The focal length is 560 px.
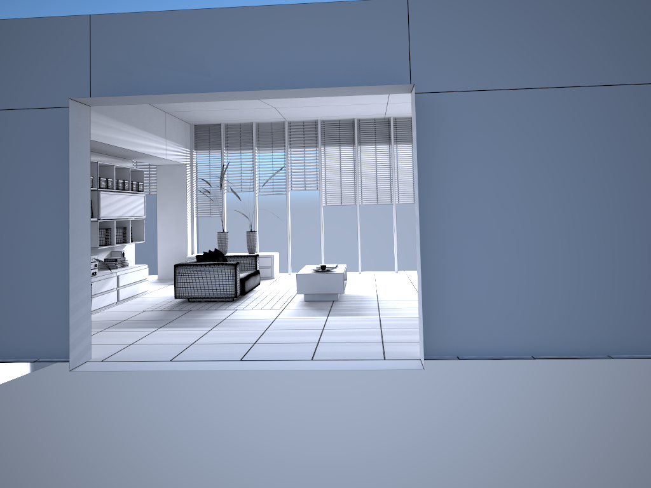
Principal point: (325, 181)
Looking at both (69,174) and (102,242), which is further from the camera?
(102,242)

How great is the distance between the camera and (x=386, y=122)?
11.1 metres

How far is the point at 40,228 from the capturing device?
4972 millimetres

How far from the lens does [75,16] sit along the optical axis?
5.05 metres

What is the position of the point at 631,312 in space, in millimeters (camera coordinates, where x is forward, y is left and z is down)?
(4567, -2495, 1065)

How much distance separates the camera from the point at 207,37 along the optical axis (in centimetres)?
495

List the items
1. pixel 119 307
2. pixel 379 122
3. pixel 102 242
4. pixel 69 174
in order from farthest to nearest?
pixel 379 122 > pixel 102 242 > pixel 119 307 > pixel 69 174

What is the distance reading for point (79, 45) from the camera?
5033mm

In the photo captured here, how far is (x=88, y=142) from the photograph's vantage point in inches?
194

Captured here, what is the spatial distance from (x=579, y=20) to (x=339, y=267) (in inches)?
192

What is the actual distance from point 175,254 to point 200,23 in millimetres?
6821

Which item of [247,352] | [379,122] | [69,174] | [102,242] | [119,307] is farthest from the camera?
[379,122]

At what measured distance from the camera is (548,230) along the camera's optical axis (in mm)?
4647

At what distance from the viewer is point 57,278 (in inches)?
194

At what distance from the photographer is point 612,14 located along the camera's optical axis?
4.70m

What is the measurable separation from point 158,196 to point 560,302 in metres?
8.25

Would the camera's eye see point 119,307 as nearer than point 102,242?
Yes

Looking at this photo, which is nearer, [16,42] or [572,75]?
[572,75]

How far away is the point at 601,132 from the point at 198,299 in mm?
5591

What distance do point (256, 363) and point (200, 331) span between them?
4.92 ft

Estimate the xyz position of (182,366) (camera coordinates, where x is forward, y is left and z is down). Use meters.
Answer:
(4.58, 1.17, 1.51)

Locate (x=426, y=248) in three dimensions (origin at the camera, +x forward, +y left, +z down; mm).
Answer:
(4715, -853, 559)

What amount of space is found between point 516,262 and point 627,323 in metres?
1.00
